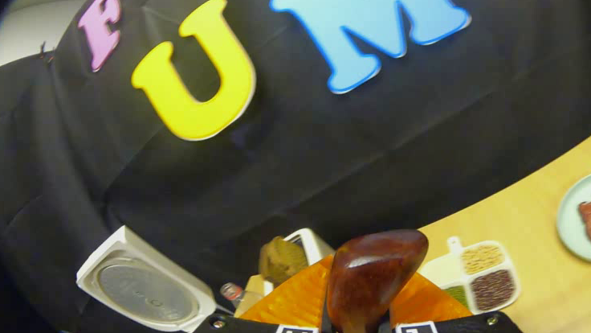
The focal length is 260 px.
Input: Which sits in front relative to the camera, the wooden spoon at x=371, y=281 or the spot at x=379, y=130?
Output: the wooden spoon at x=371, y=281
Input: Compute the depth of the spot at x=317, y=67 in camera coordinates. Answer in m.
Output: 0.478 meters
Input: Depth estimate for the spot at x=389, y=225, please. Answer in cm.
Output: 59.0 centimeters
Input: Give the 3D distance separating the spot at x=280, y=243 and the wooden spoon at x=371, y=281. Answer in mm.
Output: 367 millimeters
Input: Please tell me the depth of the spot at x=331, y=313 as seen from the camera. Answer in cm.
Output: 8.3 centimeters
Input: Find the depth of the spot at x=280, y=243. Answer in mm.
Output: 418 millimeters
